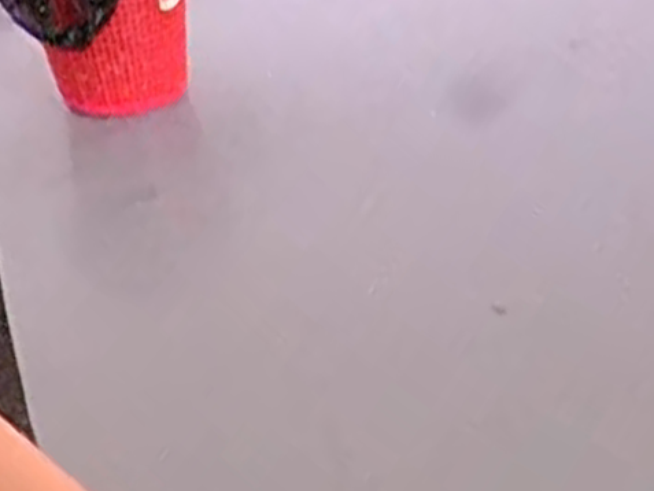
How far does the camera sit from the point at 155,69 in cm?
143.0

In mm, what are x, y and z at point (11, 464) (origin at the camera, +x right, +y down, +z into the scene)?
(-131, 91, 420)

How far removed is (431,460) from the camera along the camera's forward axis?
1867mm

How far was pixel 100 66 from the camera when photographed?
1.459 meters

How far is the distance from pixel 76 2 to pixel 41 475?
103.9cm

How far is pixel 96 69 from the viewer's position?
4.783 feet

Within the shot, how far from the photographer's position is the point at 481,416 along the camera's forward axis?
179.2 cm

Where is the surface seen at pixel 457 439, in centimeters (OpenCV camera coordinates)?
(23.3, 34.8, 182.9)

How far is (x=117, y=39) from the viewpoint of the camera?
141.7cm

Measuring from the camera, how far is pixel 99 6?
135.3 centimetres

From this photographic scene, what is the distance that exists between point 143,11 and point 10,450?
1060 millimetres

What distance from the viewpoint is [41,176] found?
1.823 metres

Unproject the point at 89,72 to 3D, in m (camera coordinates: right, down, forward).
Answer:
(-0.337, -0.246, 1.461)

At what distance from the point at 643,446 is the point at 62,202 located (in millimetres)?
1056

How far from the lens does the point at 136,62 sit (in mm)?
1428
